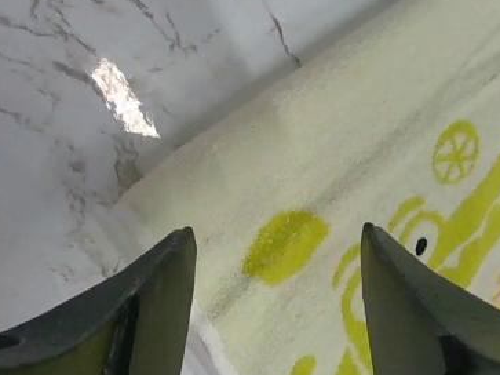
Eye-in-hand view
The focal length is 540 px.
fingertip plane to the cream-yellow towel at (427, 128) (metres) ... 0.09
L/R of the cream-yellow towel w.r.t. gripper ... right
